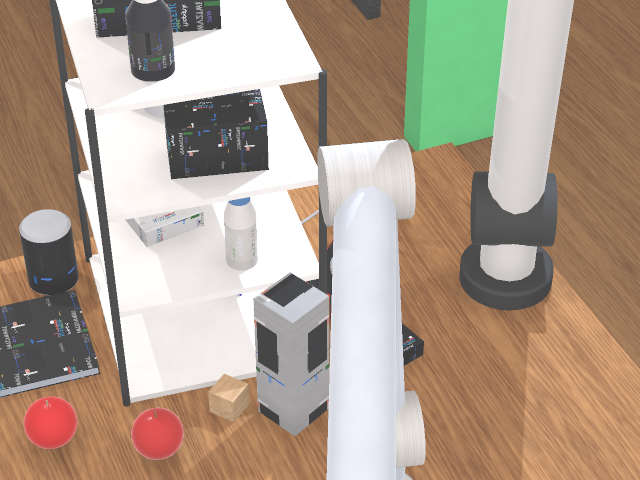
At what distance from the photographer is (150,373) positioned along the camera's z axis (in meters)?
2.022

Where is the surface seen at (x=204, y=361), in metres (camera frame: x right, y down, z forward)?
(-0.161, 0.169, 2.040)

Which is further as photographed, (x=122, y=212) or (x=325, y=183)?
(x=122, y=212)

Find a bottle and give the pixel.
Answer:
(240, 234)

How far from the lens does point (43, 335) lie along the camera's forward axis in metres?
2.072

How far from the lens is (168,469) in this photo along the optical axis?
6.242 feet

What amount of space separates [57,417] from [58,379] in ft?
0.429

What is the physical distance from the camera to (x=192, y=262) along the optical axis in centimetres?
195.7

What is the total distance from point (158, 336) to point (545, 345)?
0.549m

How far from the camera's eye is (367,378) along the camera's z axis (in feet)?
4.839

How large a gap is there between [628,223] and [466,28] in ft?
1.991

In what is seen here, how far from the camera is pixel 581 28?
4.162 m

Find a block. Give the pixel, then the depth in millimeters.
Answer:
(229,397), 1946 millimeters

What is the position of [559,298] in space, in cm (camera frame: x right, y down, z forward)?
(35.2, 8.6, 215.0)

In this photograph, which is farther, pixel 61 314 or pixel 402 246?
pixel 402 246

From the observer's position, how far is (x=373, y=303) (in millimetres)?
1522

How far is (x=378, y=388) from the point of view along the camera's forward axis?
1.473m

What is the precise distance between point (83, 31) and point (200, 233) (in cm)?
34.3

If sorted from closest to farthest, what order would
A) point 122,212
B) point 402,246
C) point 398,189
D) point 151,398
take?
point 398,189 → point 122,212 → point 151,398 → point 402,246
